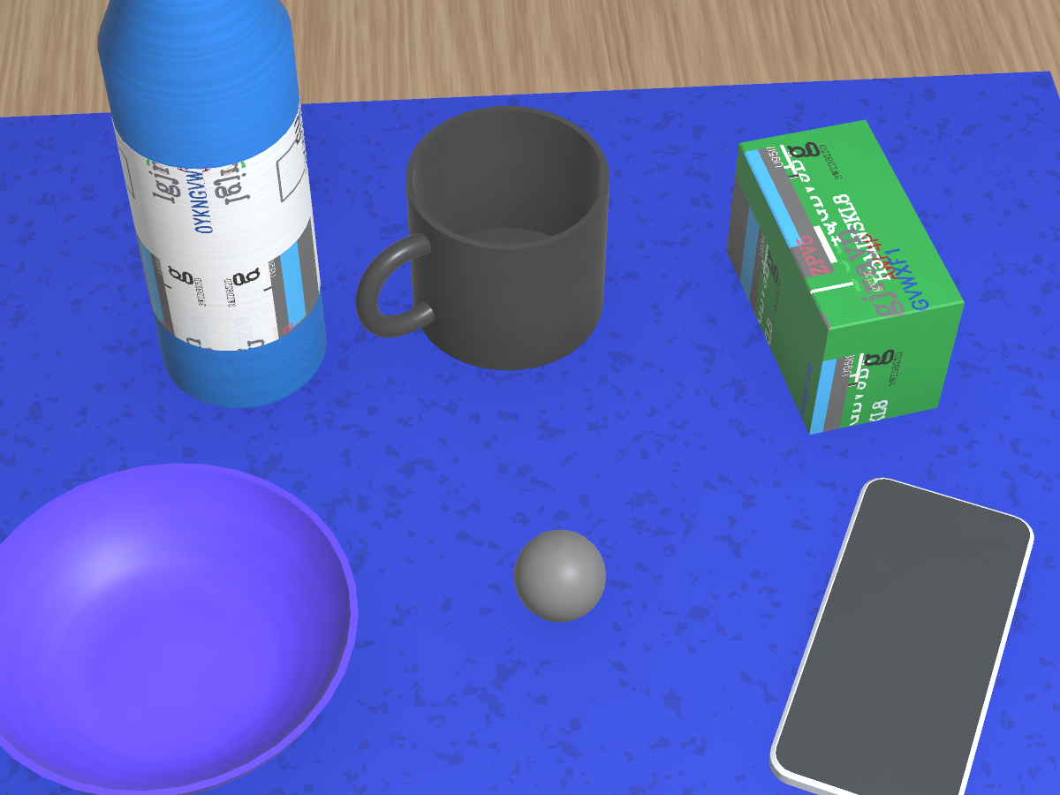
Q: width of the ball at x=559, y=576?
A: 0.037 meters
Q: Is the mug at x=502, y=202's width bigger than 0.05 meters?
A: yes
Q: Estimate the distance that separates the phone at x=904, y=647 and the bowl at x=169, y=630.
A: 0.302 meters
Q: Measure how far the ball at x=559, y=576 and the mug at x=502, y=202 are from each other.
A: 0.226 meters
